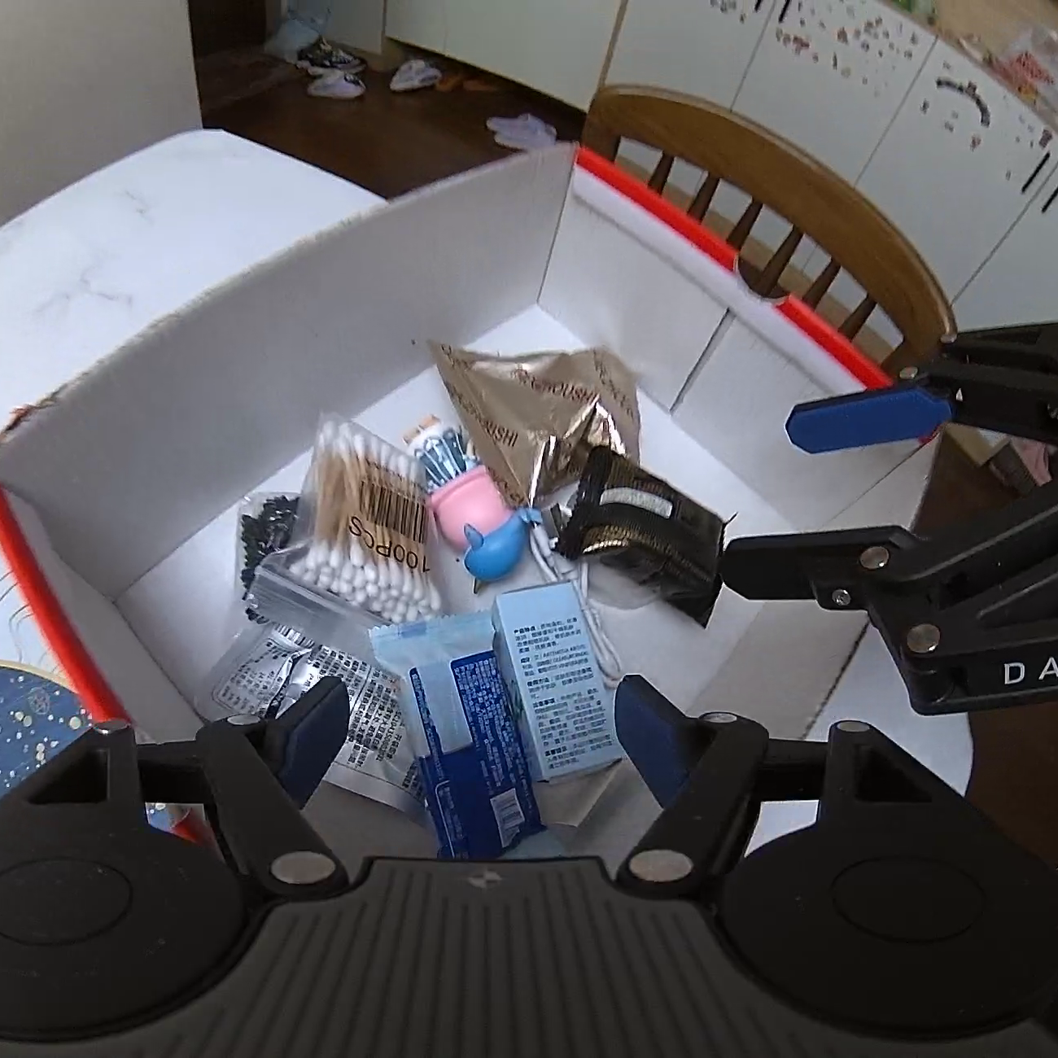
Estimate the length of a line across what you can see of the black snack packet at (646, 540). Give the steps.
Actual size ≈ 4.2 cm
Opposite edges: (629, 577), (673, 487)
Size in the image = √((673 - 629)² + (577 - 487)²) = 100 px
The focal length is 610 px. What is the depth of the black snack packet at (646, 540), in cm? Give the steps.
Distance from the camera = focal length × actual size / size in the image = 610 × 4.2 / 100 = 25.6 cm
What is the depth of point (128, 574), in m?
0.216
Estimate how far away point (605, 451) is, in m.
0.255
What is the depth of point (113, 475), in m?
0.180
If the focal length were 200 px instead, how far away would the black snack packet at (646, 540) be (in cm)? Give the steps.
Distance from the camera = focal length × actual size / size in the image = 200 × 4.2 / 100 = 8.4 cm
